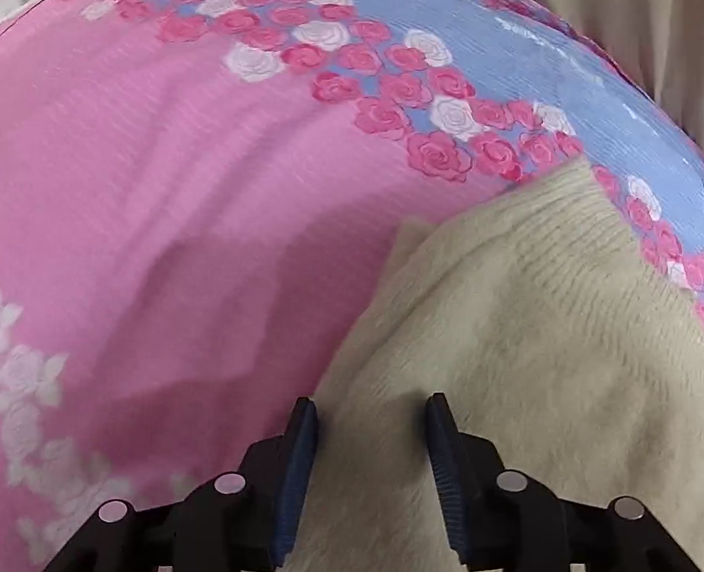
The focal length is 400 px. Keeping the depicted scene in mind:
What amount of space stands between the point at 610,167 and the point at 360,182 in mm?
212

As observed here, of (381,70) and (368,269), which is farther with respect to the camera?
(381,70)

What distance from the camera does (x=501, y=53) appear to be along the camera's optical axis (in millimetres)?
293

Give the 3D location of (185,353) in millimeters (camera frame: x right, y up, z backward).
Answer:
(-65, -26, -145)

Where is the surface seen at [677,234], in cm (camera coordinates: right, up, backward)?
(27.1, 4.8, -25.0)

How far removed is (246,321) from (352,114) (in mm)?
136

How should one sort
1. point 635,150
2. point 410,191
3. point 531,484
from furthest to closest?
1. point 635,150
2. point 410,191
3. point 531,484

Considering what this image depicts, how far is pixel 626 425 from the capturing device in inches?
5.69

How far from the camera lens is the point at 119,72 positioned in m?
0.205

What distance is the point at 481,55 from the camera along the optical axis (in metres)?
0.282

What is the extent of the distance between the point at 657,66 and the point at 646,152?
0.491 feet

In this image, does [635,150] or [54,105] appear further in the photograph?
[635,150]

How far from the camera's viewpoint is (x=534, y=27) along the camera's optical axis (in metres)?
0.342

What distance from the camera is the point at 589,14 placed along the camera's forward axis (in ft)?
1.032

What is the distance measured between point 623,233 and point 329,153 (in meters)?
0.171

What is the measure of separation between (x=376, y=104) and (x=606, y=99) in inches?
10.48

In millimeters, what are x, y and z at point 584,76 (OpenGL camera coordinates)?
(235, 219, -318)

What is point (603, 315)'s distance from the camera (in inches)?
6.42

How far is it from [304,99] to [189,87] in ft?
0.234

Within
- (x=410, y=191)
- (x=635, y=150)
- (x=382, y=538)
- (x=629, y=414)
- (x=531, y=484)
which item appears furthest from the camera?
(x=635, y=150)

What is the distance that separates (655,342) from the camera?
0.164m

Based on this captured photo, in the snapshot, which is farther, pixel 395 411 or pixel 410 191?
pixel 410 191

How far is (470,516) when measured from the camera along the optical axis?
7.0cm
